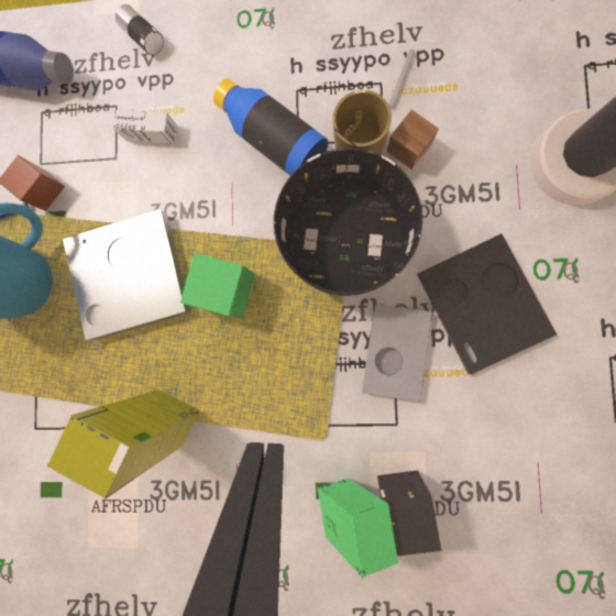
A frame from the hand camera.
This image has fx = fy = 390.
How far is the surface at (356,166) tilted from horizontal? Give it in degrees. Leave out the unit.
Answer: 84
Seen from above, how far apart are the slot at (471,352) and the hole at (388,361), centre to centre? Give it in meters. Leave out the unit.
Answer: 0.082
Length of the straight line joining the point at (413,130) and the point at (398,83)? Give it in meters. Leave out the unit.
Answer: 0.074
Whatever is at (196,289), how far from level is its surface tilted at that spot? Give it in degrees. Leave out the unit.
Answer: 0
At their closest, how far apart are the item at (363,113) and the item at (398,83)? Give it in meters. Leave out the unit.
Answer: 0.027
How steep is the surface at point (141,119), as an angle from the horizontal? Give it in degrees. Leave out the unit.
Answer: 0
